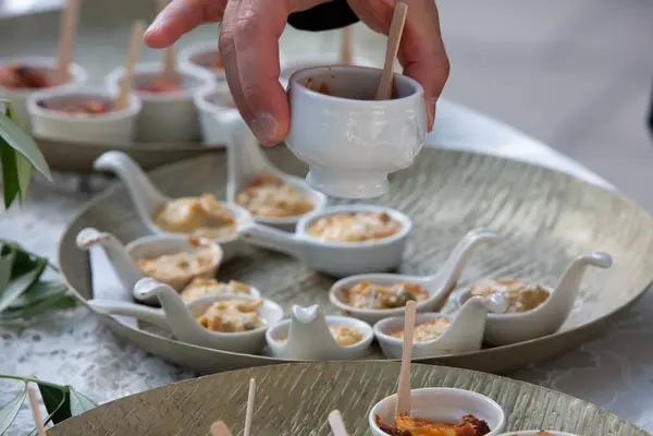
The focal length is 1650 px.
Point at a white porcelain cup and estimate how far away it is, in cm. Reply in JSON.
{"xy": [354, 129], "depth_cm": 80.7}
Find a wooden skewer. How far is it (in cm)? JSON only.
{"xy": [406, 362], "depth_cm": 78.8}
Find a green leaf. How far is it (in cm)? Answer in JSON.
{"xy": [56, 402], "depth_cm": 84.0}
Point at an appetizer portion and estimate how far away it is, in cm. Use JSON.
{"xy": [354, 227], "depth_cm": 104.7}
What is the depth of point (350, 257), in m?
1.020
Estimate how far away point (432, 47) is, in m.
0.888
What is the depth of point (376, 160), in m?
0.818
